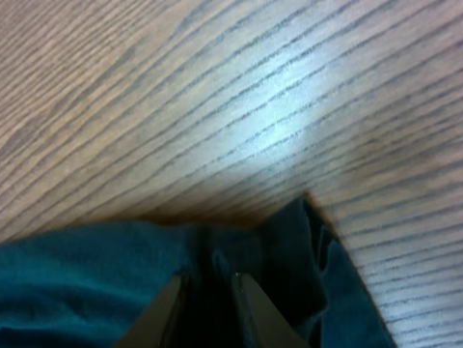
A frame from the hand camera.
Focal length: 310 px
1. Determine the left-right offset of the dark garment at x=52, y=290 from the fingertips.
left 4.6 inches
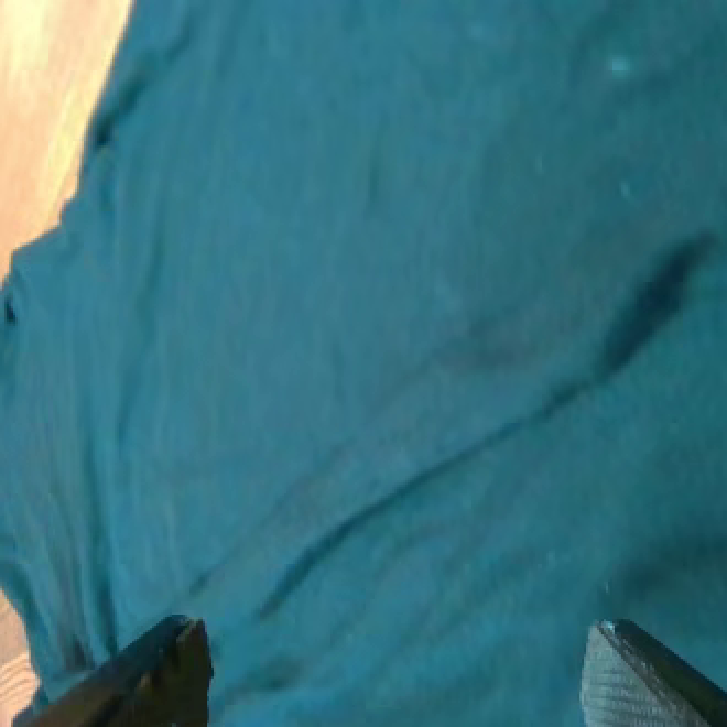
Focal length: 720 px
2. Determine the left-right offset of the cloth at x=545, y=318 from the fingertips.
right 1.4 inches
